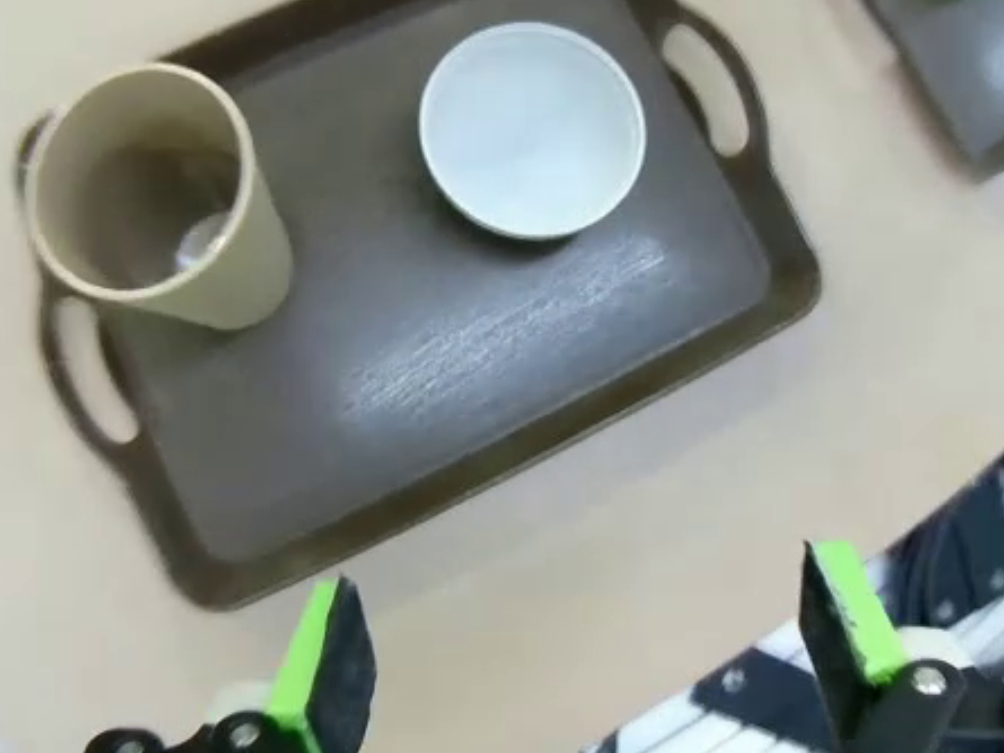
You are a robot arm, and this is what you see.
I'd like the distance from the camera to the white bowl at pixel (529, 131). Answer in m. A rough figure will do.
Roughly 0.44 m from the viewpoint.
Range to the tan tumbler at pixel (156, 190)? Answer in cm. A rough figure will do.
Around 37 cm.
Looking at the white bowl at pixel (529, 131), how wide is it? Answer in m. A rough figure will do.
Something like 0.12 m.
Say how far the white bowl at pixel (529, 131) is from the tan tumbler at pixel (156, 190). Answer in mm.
199 mm or so.
